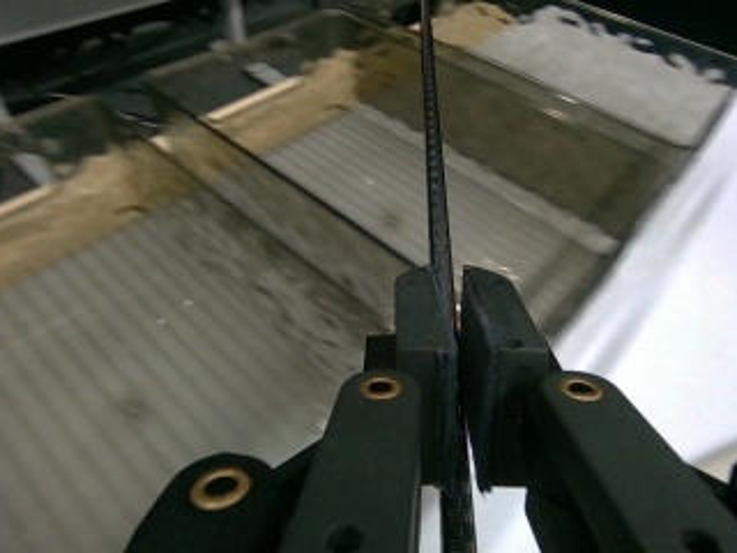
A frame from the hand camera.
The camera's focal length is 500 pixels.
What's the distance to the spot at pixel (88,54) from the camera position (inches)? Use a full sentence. The distance between the lens and the spot at pixel (88,54) is 66.5 in.
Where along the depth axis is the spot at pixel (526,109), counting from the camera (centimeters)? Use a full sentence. The estimated depth of the spot at pixel (526,109) from the camera is 29.9 cm.
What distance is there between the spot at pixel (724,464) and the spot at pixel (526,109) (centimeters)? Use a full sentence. A string stretched from the spot at pixel (724,464) to the spot at pixel (526,109) would measure 21.8 cm.
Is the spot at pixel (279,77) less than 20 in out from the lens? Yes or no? yes
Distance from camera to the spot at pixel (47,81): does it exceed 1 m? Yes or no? yes
